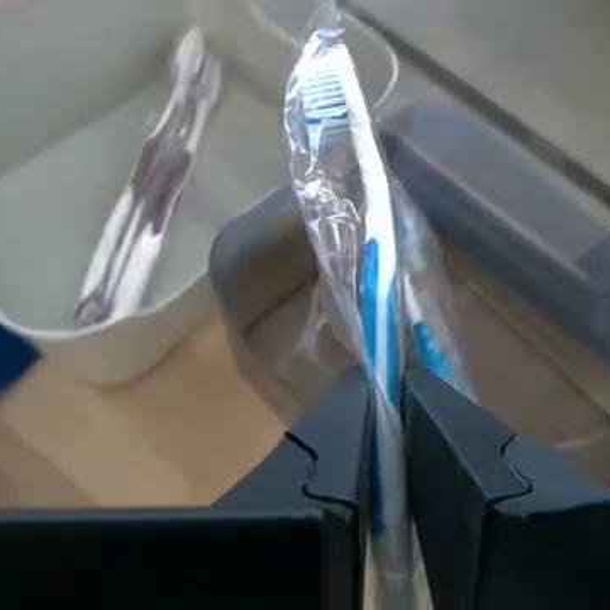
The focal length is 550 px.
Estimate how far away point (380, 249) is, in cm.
11.6
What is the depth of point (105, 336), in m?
0.18
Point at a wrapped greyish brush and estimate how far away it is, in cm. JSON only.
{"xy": [146, 175], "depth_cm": 26.6}
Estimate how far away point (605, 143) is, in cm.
165.9
